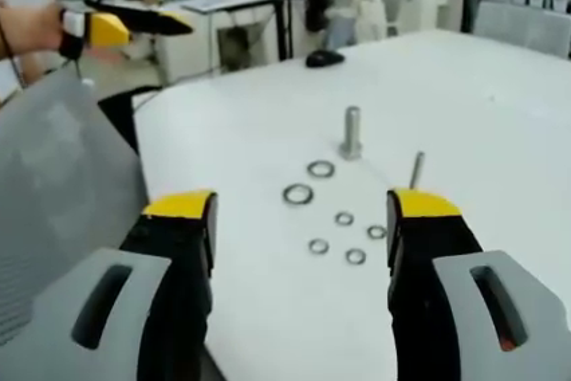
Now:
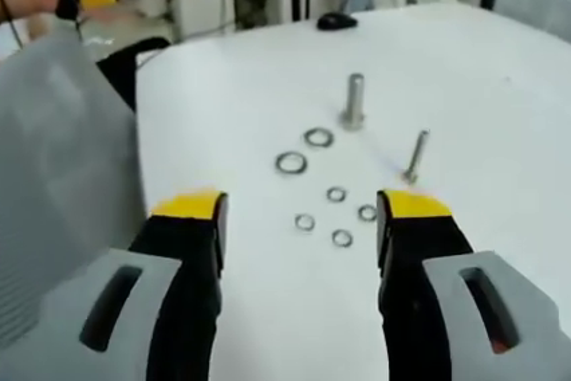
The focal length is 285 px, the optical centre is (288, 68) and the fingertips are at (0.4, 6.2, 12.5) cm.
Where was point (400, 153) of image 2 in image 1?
[399, 175]
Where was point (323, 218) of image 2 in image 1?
[334, 240]
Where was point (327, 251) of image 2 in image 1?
[339, 271]
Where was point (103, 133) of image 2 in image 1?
[107, 176]
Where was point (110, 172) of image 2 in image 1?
[117, 215]
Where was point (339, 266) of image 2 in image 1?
[351, 283]
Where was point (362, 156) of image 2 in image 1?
[364, 182]
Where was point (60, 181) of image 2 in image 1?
[68, 224]
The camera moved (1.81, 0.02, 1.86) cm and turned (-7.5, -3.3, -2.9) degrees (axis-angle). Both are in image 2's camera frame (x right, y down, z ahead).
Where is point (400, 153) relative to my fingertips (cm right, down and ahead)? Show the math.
Match in image 1: (399, 175)
Lens distortion: too large to triangulate
Depth by eye ≈ 28.2 cm
Right of the camera ≈ 12.0 cm
Down from the camera ≈ 9.2 cm
Offset = (right, down, depth) − fingertips = (12.0, 9.2, 28.2) − (0.4, 6.2, 12.5) = (11.6, 3.0, 15.7) cm
Between the fingers? no
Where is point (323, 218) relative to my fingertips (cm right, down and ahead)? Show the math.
Match in image 1: (334, 240)
Lens distortion: too large to triangulate
Depth by eye ≈ 21.6 cm
Right of the camera ≈ 3.0 cm
Down from the camera ≈ 12.6 cm
Offset = (right, down, depth) − fingertips = (3.0, 12.6, 21.6) − (0.4, 6.2, 12.5) = (2.6, 6.4, 9.1) cm
Between the fingers? no
